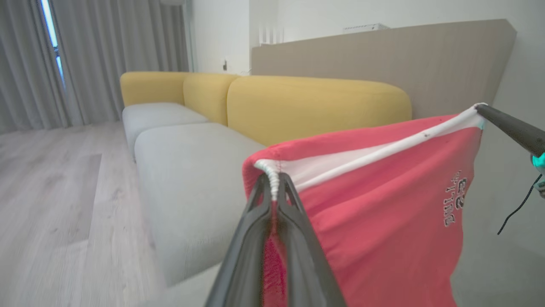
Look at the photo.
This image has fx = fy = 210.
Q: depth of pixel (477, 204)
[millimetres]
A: About 878 millimetres.
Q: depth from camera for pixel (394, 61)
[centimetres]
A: About 84.8 centimetres.
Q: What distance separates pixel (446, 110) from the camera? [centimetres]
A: About 73.2 centimetres.
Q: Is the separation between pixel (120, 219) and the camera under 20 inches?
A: No.
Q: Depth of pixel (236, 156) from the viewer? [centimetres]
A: About 87.0 centimetres.
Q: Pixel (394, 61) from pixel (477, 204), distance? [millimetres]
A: About 723 millimetres.
